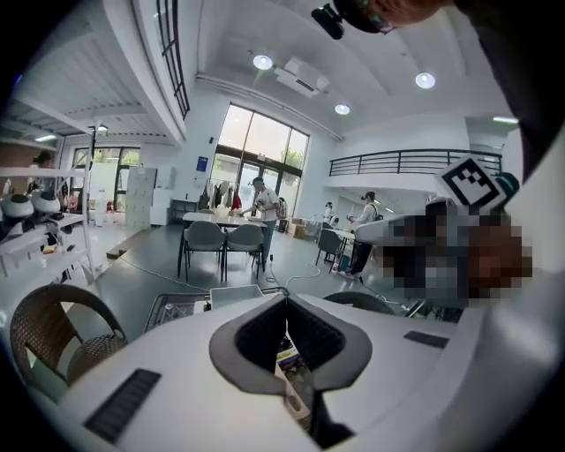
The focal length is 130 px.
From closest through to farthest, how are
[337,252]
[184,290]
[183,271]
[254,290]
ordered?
[254,290] < [184,290] < [183,271] < [337,252]

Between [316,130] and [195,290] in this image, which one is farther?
[316,130]

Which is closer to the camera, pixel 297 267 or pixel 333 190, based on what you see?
pixel 297 267

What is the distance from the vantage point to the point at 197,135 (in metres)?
3.255

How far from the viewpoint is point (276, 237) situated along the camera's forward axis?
170.65 inches

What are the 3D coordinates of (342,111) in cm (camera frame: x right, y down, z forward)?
(199.3, -395.5, 346.0)

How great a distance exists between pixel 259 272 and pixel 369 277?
2.243m

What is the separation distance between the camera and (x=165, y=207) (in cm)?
300.8

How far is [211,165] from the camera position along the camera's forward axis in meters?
3.689

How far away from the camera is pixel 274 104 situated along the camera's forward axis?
376.0cm

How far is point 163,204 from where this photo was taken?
116.60 inches

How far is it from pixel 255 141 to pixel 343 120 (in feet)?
12.701

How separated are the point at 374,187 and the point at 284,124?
420.9 cm

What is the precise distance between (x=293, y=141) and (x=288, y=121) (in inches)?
33.54

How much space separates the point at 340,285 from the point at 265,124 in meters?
5.675

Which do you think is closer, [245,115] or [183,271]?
[183,271]

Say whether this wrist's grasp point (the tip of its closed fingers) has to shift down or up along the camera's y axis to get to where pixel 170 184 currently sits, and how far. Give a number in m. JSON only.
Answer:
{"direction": "up", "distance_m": 1.308}

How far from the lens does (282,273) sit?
213.8 cm

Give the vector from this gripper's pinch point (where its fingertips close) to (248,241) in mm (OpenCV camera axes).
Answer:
(-442, 113, 1475)

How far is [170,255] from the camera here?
1778mm

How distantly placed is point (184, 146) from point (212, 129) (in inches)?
40.33

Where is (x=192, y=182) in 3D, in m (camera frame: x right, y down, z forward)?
(-2.805, -1.403, 3.519)

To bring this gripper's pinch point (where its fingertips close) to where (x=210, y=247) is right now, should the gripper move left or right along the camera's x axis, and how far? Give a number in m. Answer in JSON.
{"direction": "left", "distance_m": 0.861}

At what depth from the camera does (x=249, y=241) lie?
5.224ft

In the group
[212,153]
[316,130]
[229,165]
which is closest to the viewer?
[212,153]

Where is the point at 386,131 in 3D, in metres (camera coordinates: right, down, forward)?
(3.560, -3.387, 3.362)

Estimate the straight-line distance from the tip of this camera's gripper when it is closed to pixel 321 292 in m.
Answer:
1.968
